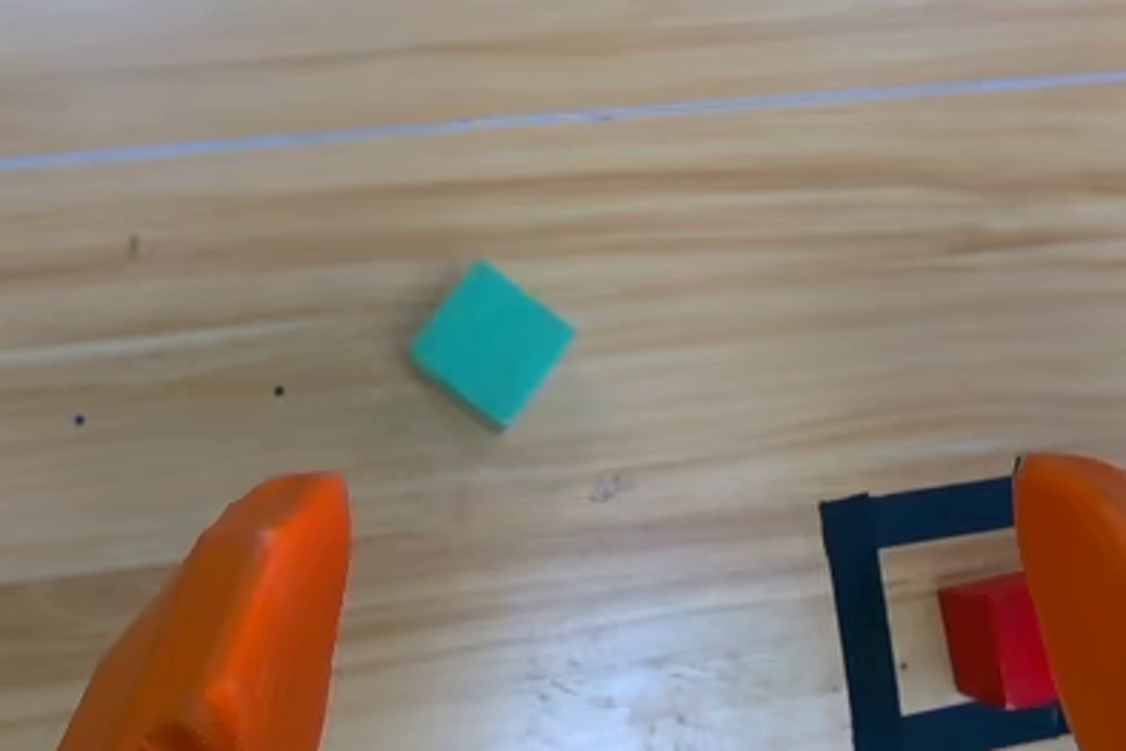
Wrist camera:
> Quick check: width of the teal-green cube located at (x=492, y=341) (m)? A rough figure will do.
0.04
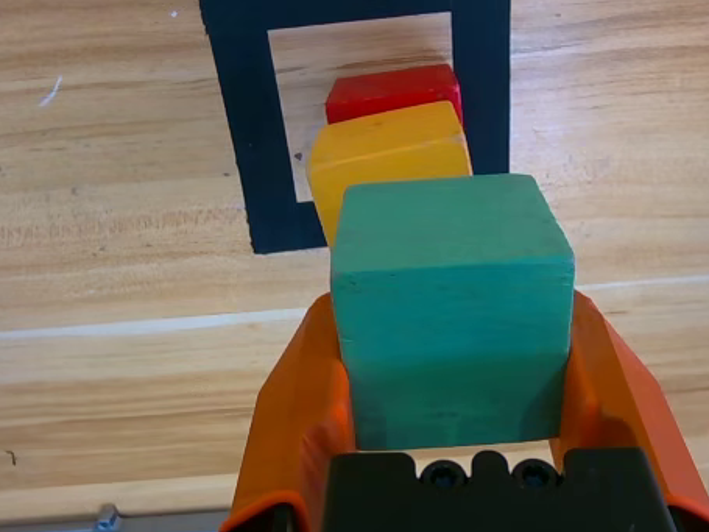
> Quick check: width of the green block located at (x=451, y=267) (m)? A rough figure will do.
0.04
